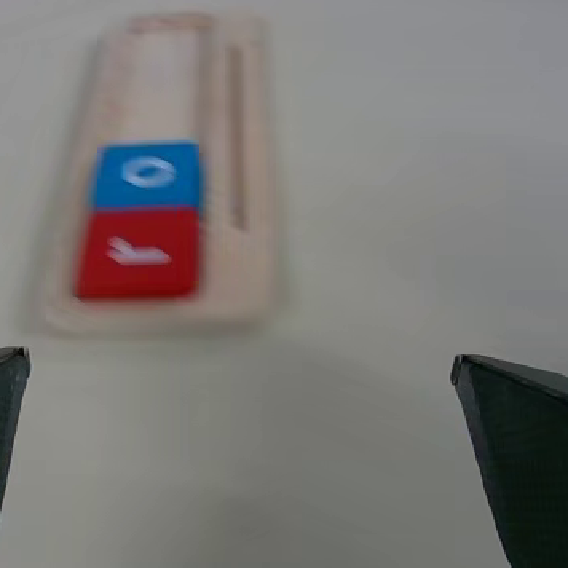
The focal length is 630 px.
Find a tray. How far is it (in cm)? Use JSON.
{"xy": [166, 75], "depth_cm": 23.8}
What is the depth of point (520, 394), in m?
0.082
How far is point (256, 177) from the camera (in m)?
0.195
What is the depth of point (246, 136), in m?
0.209
